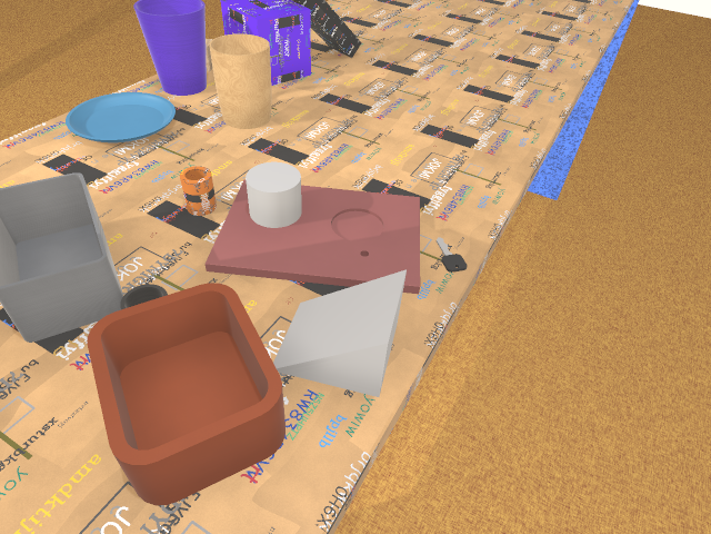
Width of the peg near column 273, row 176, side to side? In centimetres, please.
5.3
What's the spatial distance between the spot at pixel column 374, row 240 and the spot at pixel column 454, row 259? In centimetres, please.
8.0
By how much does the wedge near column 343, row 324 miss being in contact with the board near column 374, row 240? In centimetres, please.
2.6
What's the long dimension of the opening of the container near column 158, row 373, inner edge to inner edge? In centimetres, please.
10.4
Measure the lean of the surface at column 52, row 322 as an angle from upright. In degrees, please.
0
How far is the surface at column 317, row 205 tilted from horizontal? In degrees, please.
0
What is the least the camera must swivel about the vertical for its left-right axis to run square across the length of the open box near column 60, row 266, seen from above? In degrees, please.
33
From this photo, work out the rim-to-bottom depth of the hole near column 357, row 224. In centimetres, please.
0.4
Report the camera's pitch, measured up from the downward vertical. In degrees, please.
47
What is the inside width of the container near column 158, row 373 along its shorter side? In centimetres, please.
8.5
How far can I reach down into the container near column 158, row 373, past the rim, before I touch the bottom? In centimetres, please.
4.7
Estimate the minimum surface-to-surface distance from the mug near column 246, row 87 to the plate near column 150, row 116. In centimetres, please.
5.8
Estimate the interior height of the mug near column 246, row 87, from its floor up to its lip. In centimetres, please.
8.8
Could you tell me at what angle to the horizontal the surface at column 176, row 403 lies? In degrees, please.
0
